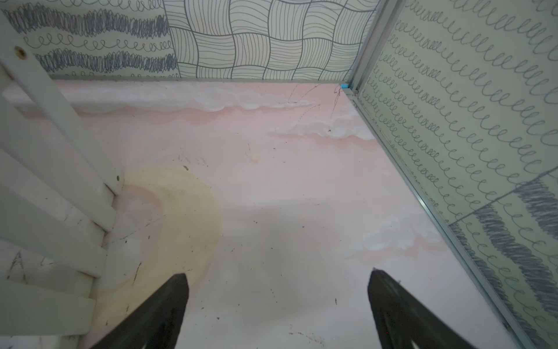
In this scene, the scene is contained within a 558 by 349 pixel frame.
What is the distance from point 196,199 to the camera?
22.9cm

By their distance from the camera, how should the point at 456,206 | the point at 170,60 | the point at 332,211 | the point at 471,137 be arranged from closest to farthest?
1. the point at 332,211
2. the point at 471,137
3. the point at 456,206
4. the point at 170,60

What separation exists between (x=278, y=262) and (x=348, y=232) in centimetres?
9.2

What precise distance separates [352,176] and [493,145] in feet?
0.587

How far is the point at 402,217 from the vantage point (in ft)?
0.856

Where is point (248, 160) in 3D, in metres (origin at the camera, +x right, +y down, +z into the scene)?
(-0.043, -0.019, 0.275)

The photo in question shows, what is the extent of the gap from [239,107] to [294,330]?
29.9 centimetres

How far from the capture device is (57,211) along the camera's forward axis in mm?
196

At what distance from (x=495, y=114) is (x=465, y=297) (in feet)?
0.698

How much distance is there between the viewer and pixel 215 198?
233mm

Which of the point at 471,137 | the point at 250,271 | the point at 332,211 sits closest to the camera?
the point at 250,271

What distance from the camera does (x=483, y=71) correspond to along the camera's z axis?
25.9cm

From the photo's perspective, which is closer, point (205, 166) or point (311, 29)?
point (205, 166)

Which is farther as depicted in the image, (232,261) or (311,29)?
(311,29)

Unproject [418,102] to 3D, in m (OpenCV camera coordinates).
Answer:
(0.248, -0.119, 0.350)

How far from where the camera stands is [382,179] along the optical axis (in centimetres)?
29.4

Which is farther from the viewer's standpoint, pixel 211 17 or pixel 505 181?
pixel 211 17

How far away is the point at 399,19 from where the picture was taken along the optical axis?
371 millimetres

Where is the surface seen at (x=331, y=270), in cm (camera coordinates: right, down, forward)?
(5.5, 9.4, 20.9)

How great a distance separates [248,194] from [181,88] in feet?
0.761

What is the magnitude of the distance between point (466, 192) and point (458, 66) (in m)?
0.172

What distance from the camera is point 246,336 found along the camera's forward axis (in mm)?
167

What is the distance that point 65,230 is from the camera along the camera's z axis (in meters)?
0.137
